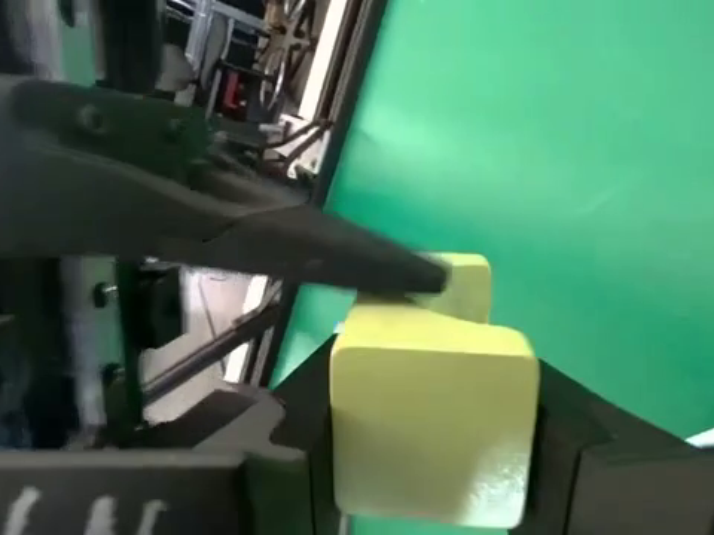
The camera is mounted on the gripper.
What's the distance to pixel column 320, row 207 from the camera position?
roughly 52.6 cm

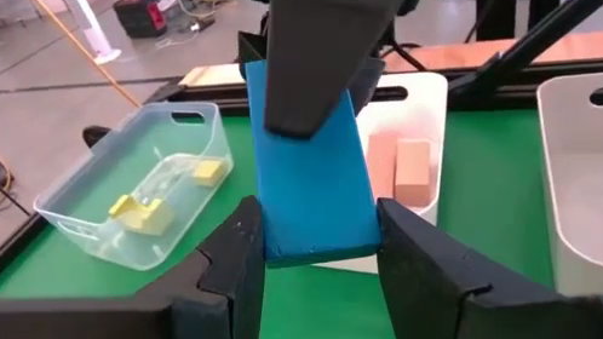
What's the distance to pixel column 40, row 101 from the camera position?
roughly 327.2 cm

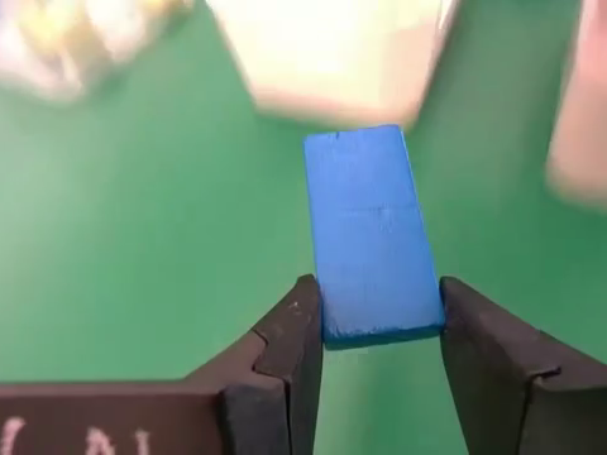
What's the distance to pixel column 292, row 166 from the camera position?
roughly 24.3 cm

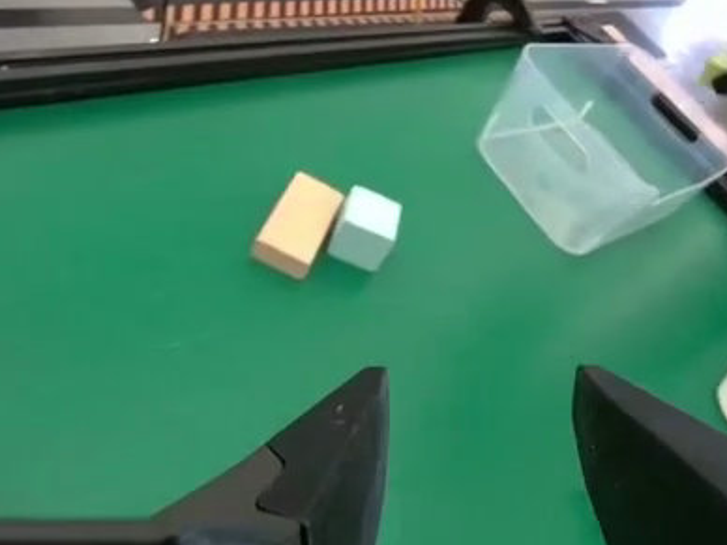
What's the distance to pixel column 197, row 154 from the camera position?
roughly 35.7 cm

